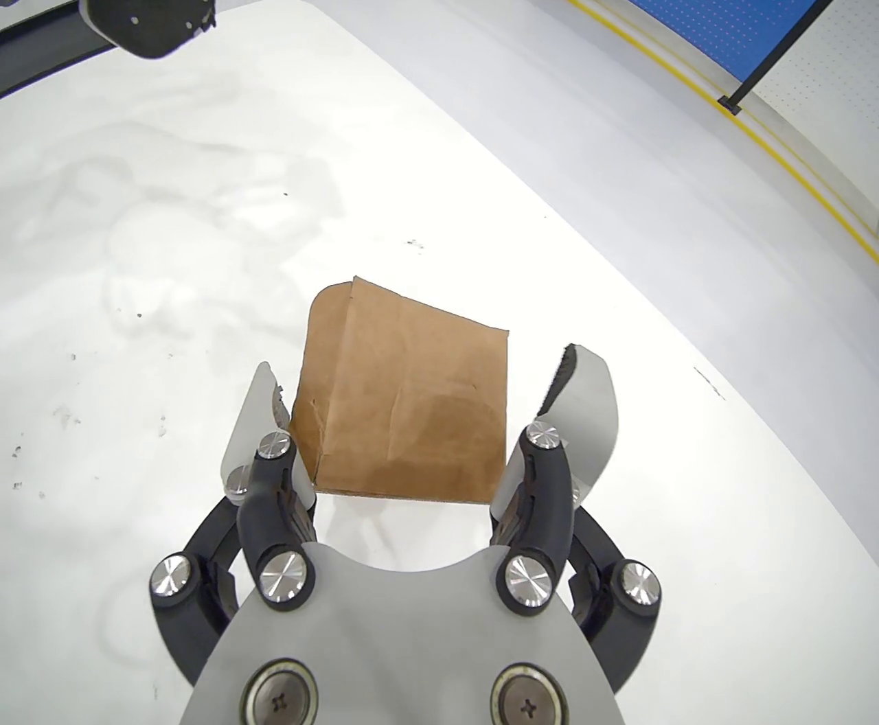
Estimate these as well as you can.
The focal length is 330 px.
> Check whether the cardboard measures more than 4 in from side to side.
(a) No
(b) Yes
(a) No
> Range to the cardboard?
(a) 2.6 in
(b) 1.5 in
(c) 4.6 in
(c) 4.6 in
